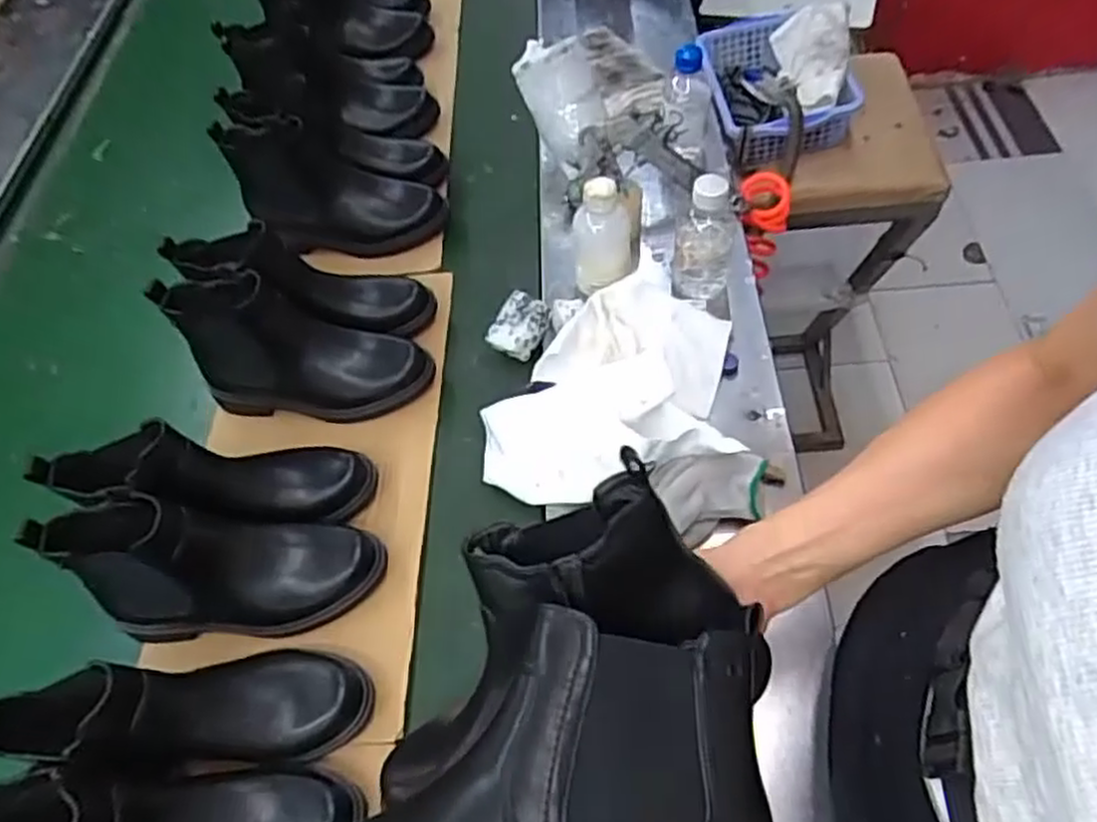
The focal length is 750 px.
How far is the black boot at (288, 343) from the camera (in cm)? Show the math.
Opposite edges: (147, 286), (411, 401)
Real size ≈ 29.5 cm
Apparent size = √((411 - 147)² + (401 - 286)²) = 288 px
Distance from the camera = focal length × real size / apparent size = 750 × 29.5 / 288 = 76.8 cm
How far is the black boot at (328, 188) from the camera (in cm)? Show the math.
Opposite edges: (209, 128), (434, 236)
Real size ≈ 29.6 cm
Apparent size = √((434 - 209)² + (236 - 128)²) = 250 px
Distance from the camera = focal length × real size / apparent size = 750 × 29.6 / 250 = 88.8 cm
